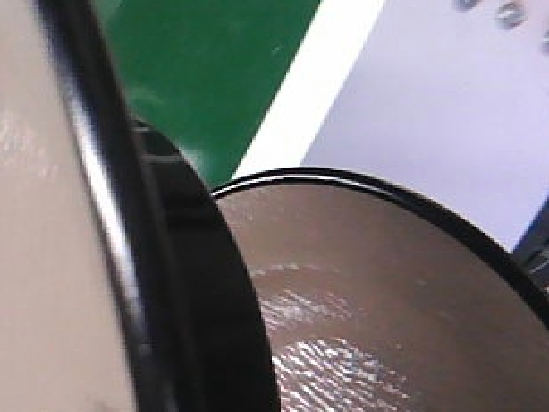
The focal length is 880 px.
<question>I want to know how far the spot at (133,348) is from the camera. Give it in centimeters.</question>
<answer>Estimated at 9.0 cm.</answer>
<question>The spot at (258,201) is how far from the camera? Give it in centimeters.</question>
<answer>Maybe 26.8 cm.</answer>
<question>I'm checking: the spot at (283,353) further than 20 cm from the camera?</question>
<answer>yes</answer>
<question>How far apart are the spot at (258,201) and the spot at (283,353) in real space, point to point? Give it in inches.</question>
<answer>Looks like 1.8 in.</answer>
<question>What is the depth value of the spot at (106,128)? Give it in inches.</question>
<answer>I'd estimate 3.8 in.</answer>
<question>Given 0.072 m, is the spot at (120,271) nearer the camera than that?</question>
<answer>no</answer>
